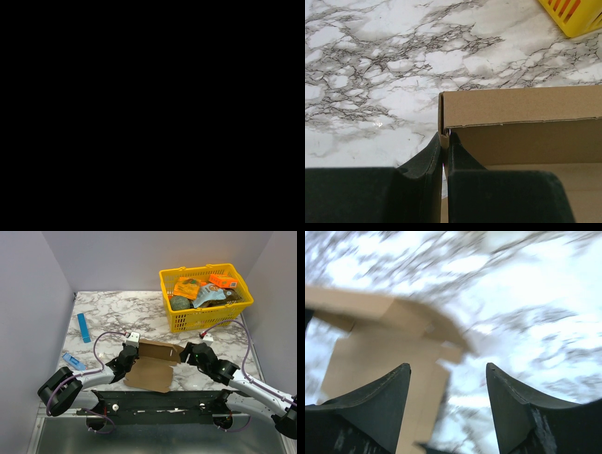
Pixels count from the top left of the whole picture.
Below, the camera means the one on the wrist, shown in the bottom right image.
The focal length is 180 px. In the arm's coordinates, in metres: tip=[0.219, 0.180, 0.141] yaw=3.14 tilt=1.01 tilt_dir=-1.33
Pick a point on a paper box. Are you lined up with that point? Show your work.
Paper box: at (379, 356)
Going straight down, the gripper lands at: (481, 364)
Gap right in the image ≈ -0.183 m
Gap up in the image ≈ 0.015 m
Image right, in the arm's axes = (cos(yaw), sin(yaw)) = (cos(3.14), sin(3.14)) = (-1.000, 0.002)
Image up, in the arm's axes = (-sin(yaw), cos(yaw)) = (-0.002, -1.000)
Move = gap right × image right + gap up × image up = -0.183 × (-1.000, 0.002) + 0.015 × (-0.002, -1.000) = (0.183, -0.015) m
Target = tip + move = (0.219, 0.180) + (0.183, -0.015) = (0.402, 0.165) m
Length of the move = √(0.183² + (-0.015)²) = 0.184 m
Lined up (within 0.02 m)? 0.184 ≥ 0.02, so no
